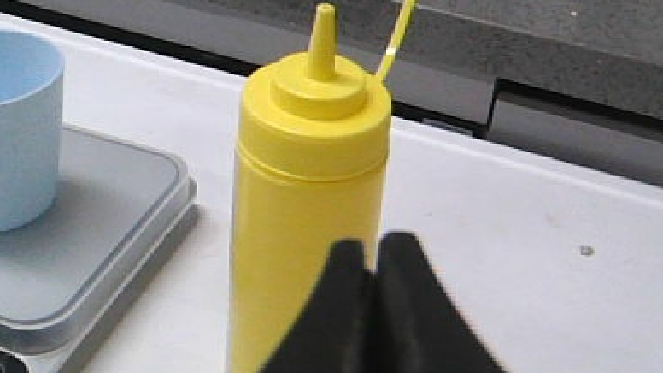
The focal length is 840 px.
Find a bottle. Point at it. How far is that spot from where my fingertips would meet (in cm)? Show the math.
Where the fingertips would meet: pixel (394, 302), depth ~ 11.7 cm
Bottle: pixel (315, 120), depth ~ 32.1 cm
Ahead = object depth - fingertip depth = 32.1 - 11.7 = 20.4 cm
Right of the fingertips ~ -2.5 cm
Down from the fingertips ~ -1.3 cm
Straight-line distance = sqrt(ahead**2 + right**2 + down**2) = sqrt(20.4**2 + (-2.5)**2 + (-1.3)**2) = 20.6 cm
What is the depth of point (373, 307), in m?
0.10
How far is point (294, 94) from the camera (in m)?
0.32
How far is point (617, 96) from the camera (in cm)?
56.3
